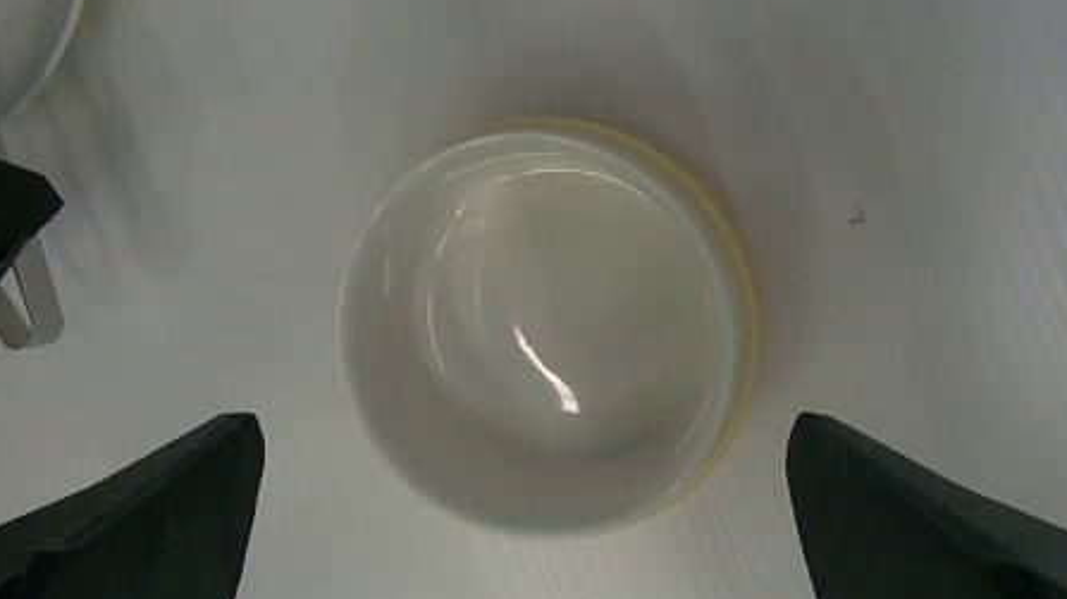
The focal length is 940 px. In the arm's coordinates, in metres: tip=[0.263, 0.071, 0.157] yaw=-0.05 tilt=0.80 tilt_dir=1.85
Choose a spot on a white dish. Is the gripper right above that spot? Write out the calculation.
White dish: at (547, 316)
Where the gripper would land: (676, 320)
Error right in the image ≈ -0.040 m
Error up in the image ≈ 0.001 m
Image right, in the arm's axes = (cos(yaw), sin(yaw)) = (cos(-0.05), sin(-0.05)) = (0.999, -0.050)
Image up, in the arm's axes = (-sin(yaw), cos(yaw)) = (0.050, 0.999)
Move = error right * image right + error up * image up = -0.040 * (0.999, -0.050) + 0.001 * (0.050, 0.999) = (-0.040, 0.003) m
Target = tip + move = (0.263, 0.071) + (-0.040, 0.003) = (0.223, 0.074) m
Distance to move = sqrt((-0.040)^2 + 0.003^2) = 0.040 m
Lined up (within 0.02 m)? 0.040 >= 0.02, so no
